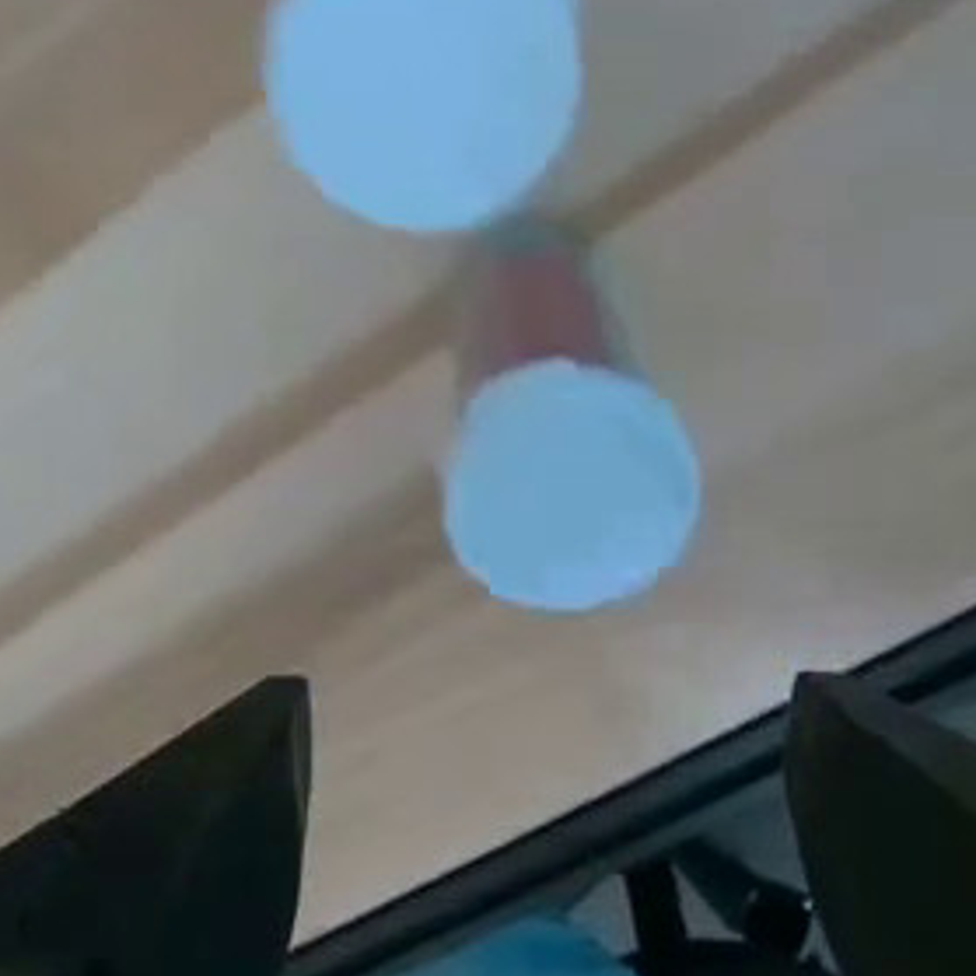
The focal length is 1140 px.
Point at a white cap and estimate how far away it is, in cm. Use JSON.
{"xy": [421, 47], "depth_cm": 9.0}
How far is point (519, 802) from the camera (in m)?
0.235
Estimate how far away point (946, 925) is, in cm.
7.7
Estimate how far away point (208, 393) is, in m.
0.177
